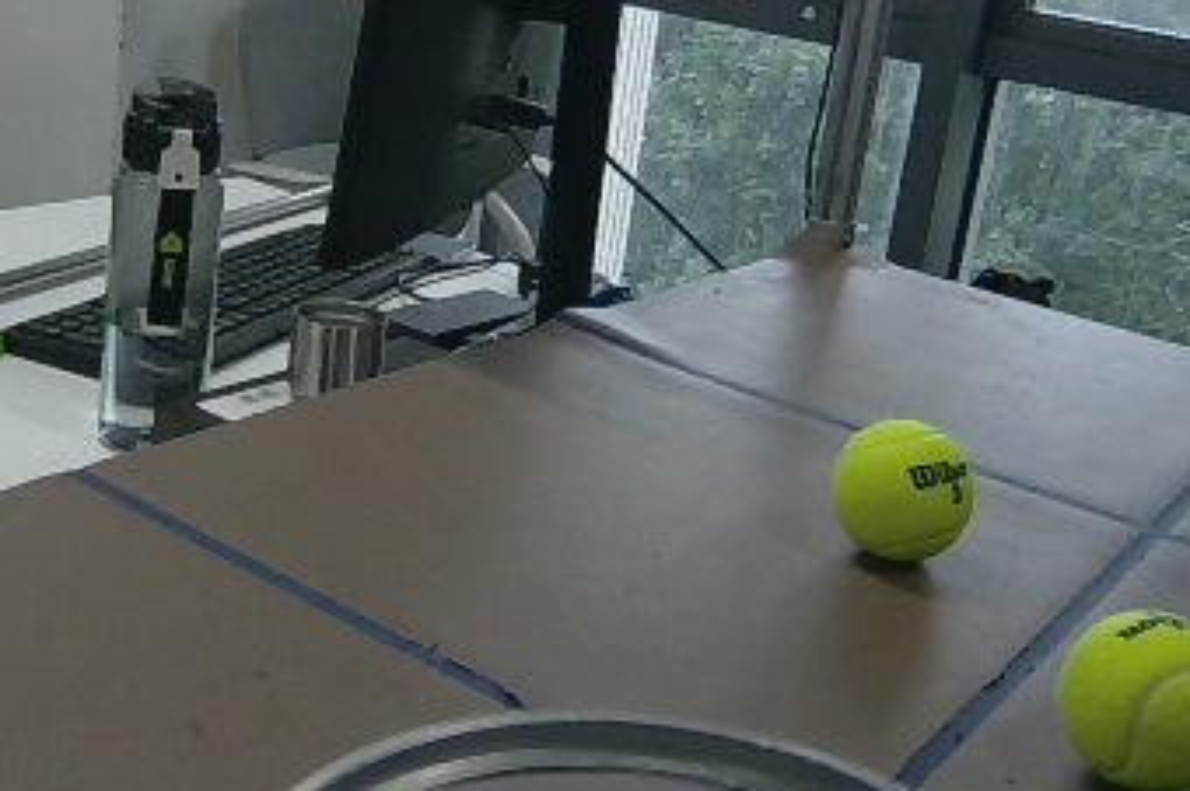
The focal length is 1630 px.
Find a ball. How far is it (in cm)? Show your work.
Pixel: (1149, 691)
Edges: (1126, 615), (1184, 787)
Size in the image = √((1184 - 1126)² + (787 - 615)²) = 182 px
True size ≈ 6.4 cm
Distance = focal length · true size / size in the image = 1630 · 6.4 / 182 = 57.3 cm
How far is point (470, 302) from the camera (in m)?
1.37
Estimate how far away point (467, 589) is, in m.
0.70
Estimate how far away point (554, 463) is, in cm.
85.3
